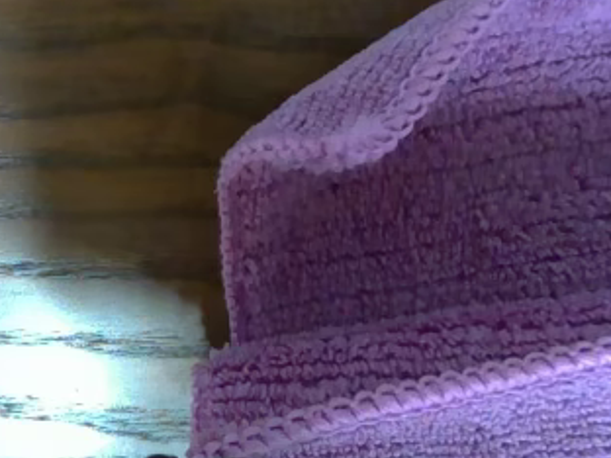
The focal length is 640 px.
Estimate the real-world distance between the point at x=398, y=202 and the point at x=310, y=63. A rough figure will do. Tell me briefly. Estimated: 3 centimetres.
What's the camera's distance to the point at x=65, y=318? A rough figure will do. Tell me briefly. It's about 12 centimetres away.
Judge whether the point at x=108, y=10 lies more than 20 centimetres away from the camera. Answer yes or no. no
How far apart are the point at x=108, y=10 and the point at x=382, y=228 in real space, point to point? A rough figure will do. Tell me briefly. Around 6 centimetres.
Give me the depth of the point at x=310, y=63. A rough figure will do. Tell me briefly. Maybe 12 centimetres.
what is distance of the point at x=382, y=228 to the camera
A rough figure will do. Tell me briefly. The depth is 12 centimetres.
